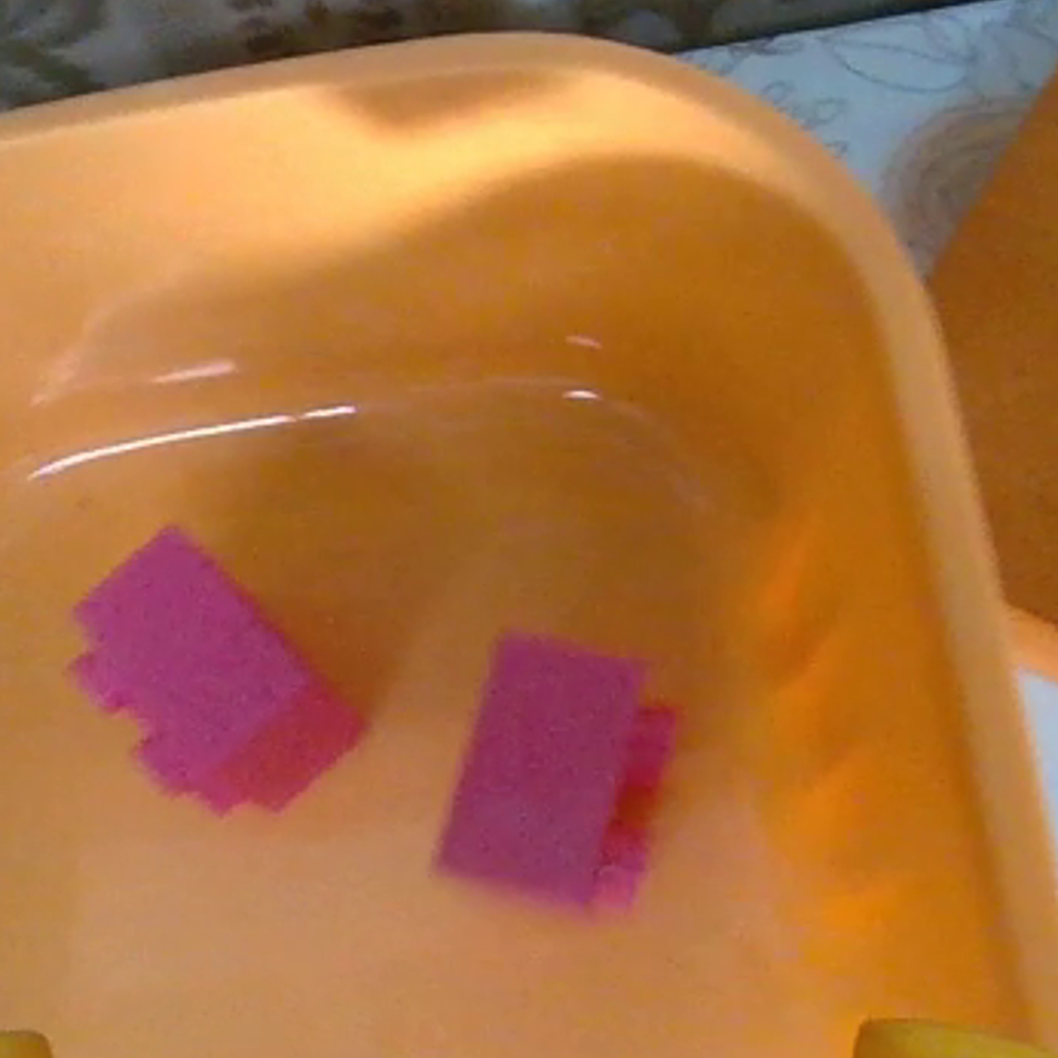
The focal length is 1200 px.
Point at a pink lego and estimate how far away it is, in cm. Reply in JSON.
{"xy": [243, 723], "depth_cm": 15.3}
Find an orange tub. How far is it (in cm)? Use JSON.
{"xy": [487, 334], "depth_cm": 18.1}
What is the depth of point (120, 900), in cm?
18.0
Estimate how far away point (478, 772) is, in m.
0.147
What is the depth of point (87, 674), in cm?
16.1
